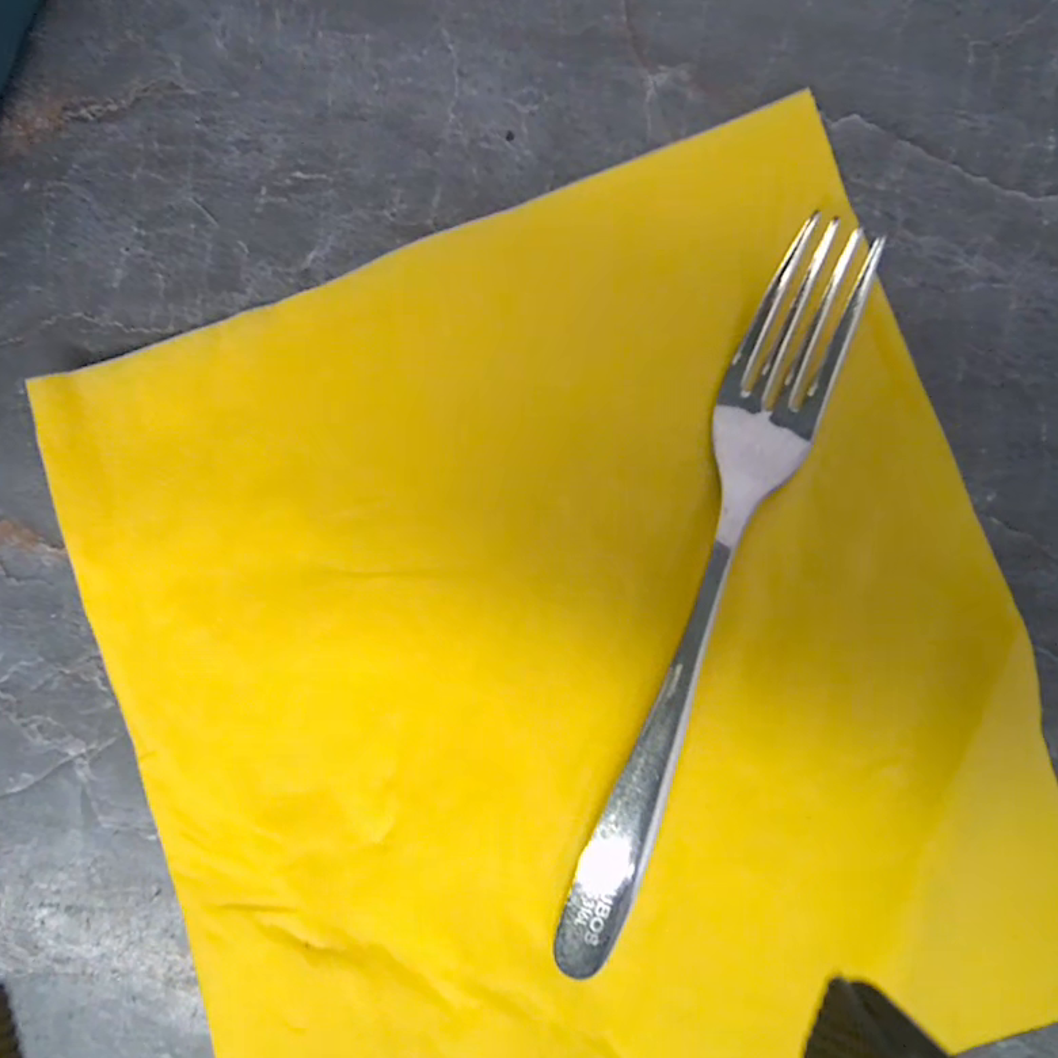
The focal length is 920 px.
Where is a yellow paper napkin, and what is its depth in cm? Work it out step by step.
Position in the image: (406, 647)
Edge pixels: (159, 828), (987, 543)
Size in pixels = √((987 − 159)² + (828 − 543)²) = 876 px
Physical size ≈ 19.7 cm
Distance from the camera = focal length × physical size ÷ size in pixels = 920 × 19.7 ÷ 876 = 20.7 cm
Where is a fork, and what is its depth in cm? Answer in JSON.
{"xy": [718, 600], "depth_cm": 20.6}
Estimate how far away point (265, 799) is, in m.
0.214
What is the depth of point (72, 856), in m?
0.221
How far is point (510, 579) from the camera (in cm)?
21.3
